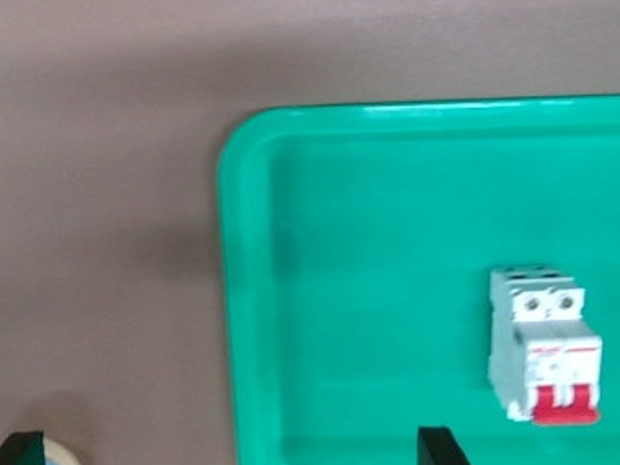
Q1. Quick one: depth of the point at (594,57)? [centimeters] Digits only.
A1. 34.1

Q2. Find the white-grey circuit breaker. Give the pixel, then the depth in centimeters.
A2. (542,346), 32.3 cm

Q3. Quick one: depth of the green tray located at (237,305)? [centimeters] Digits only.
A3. 35.4

